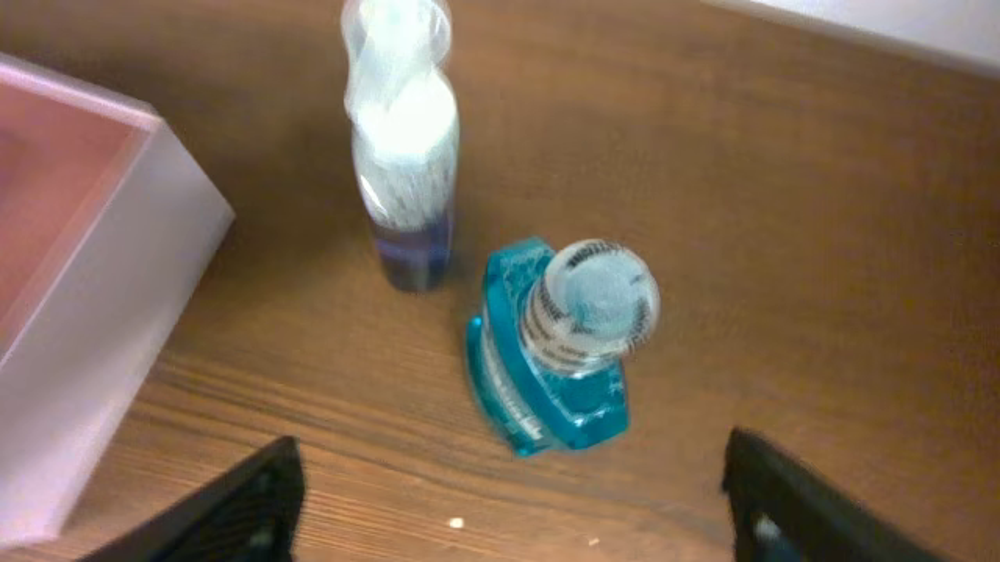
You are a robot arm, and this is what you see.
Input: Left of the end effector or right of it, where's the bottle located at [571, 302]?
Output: Right, no doubt.
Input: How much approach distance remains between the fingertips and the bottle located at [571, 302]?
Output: Estimated 4.3 cm.
